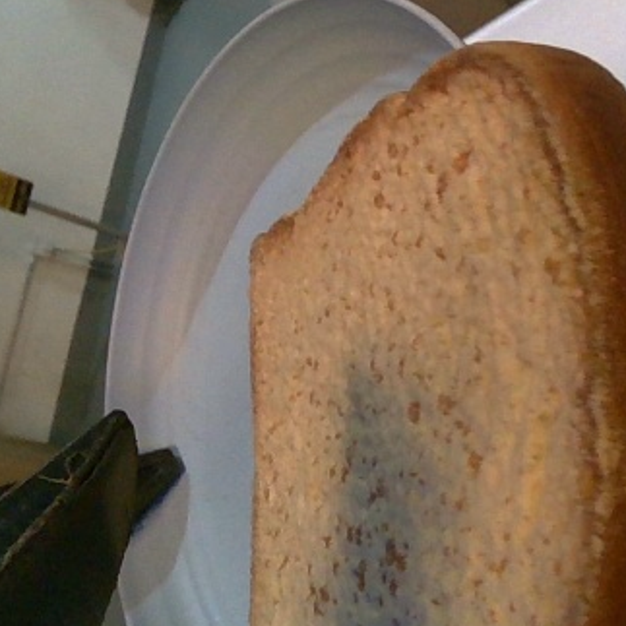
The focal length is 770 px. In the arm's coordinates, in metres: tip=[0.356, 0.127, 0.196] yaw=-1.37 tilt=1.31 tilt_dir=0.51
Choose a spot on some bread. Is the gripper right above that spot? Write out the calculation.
Bread: pixel (468, 419)
Spot straight below the gripper: (466, 449)
Error right in the picture ≈ 0.000 m
Error up in the picture ≈ 0.005 m
Picture right, in the arm's axes = (cos(yaw), sin(yaw)) = (cos(-1.37), sin(-1.37)) = (0.199, -0.980)
Picture up, in the arm's axes = (-sin(yaw), cos(yaw)) = (0.980, 0.199)
Move = error right × picture right + error up × picture up = 0.000 × (0.199, -0.980) + 0.005 × (0.980, 0.199) = (0.005, 0.001) m
Goal = tip + move = (0.356, 0.127) + (0.005, 0.001) = (0.361, 0.128) m
Length of the move = √(0.005² + 0.001²) = 0.005 m
Lined up (within 0.02 m)? 0.005 < 0.02, so yes
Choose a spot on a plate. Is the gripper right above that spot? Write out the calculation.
Plate: pixel (198, 301)
Spot straight below the gripper: (466, 449)
Error right in the picture ≈ -0.157 m
Error up in the picture ≈ 0.119 m
Picture right, in the arm's axes = (cos(yaw), sin(yaw)) = (cos(-1.37), sin(-1.37)) = (0.199, -0.980)
Picture up, in the arm's axes = (-sin(yaw), cos(yaw)) = (0.980, 0.199)
Move = error right × picture right + error up × picture up = -0.157 × (0.199, -0.980) + 0.119 × (0.980, 0.199) = (0.085, 0.178) m
Goal = tip + move = (0.356, 0.127) + (0.085, 0.178) = (0.441, 0.305) m
Length of the move = √(0.085² + 0.178²) = 0.197 m
Lined up (within 0.02 m)? 0.197 ≥ 0.02, so no
